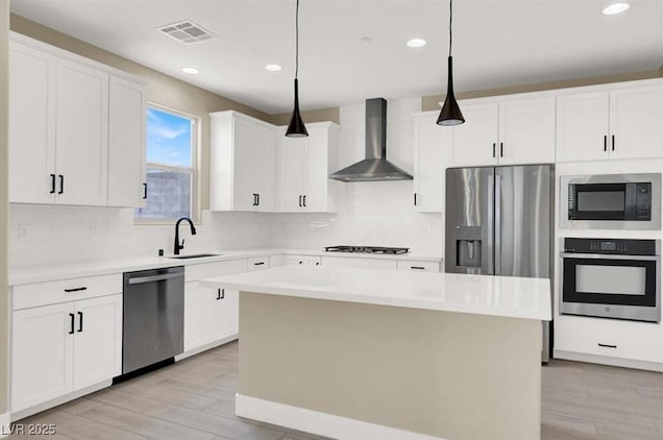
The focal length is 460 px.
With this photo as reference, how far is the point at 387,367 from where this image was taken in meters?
2.59

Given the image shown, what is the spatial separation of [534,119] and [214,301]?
3.54 meters

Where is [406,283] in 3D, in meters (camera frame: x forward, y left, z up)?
(2.63, -0.43, -0.36)

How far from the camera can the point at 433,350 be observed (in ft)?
8.17

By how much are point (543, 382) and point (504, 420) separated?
1.59m

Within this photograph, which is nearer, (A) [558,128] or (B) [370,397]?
(B) [370,397]

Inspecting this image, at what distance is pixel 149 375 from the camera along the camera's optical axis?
12.2ft

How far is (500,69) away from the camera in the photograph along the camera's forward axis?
14.2 feet

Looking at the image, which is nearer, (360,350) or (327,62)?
(360,350)

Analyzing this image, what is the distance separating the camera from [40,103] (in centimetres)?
311

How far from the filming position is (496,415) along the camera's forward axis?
233cm

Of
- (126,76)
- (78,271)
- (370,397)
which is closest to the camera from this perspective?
(370,397)

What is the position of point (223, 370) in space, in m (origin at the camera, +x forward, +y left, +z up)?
(3.86, 0.92, -1.28)

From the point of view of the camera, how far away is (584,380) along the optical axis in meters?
3.70

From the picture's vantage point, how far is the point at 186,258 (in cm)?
442

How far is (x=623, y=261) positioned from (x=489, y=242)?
3.68 ft

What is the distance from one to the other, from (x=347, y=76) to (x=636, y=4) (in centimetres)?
244

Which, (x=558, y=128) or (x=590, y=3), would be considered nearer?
(x=590, y=3)

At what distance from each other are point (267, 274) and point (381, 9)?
1.98 metres

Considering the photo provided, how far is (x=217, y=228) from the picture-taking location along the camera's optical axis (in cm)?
529

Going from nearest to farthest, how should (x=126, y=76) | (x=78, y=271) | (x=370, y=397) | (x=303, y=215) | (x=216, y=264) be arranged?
1. (x=370, y=397)
2. (x=78, y=271)
3. (x=126, y=76)
4. (x=216, y=264)
5. (x=303, y=215)

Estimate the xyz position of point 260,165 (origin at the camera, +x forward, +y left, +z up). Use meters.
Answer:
(5.48, 0.86, 0.66)

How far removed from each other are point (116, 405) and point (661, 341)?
171 inches
